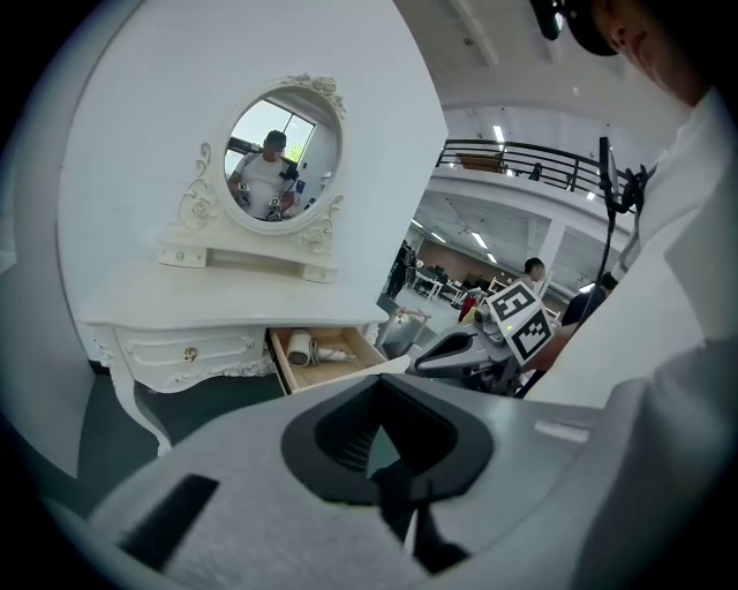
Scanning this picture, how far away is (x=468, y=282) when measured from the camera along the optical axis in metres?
4.90

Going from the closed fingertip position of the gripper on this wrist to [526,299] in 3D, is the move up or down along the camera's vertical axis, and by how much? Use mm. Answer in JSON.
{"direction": "up", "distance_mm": 47}

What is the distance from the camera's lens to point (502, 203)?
213.4cm

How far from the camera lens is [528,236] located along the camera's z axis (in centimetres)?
267.5

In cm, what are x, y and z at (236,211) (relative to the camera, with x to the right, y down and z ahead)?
(-52.9, -32.0, 53.5)

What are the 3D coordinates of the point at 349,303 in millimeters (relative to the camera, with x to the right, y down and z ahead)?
(-100, 43, 738)

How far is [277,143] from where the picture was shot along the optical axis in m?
0.53

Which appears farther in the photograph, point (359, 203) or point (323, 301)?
point (359, 203)

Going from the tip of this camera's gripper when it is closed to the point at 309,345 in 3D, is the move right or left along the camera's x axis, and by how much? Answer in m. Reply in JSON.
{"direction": "left", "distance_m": 0.207}

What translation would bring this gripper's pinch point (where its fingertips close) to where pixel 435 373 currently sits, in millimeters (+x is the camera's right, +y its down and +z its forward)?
(82, 63, 121)

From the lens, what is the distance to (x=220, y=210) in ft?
1.62

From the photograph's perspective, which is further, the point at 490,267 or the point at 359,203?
the point at 490,267

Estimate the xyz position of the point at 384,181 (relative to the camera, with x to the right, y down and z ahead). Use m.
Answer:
(0.065, -0.655, 0.909)

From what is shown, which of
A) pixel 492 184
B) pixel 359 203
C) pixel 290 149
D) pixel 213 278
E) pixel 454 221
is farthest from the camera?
pixel 454 221

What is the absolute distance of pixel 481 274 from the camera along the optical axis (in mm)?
4749

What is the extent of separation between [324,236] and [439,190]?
3082mm

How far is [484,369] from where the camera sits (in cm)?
20.4

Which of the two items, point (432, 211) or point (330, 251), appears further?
point (432, 211)

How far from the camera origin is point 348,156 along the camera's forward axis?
2.281 ft

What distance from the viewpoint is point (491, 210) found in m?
2.88

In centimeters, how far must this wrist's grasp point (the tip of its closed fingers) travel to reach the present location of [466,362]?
15.2

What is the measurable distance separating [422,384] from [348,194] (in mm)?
934

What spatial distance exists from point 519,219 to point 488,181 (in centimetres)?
106.5

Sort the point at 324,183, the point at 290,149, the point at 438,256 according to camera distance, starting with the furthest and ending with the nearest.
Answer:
the point at 438,256, the point at 324,183, the point at 290,149

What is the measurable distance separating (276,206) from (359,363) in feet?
2.44

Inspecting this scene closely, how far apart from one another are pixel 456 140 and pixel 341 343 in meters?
4.18

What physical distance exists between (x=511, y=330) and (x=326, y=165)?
36.47 inches
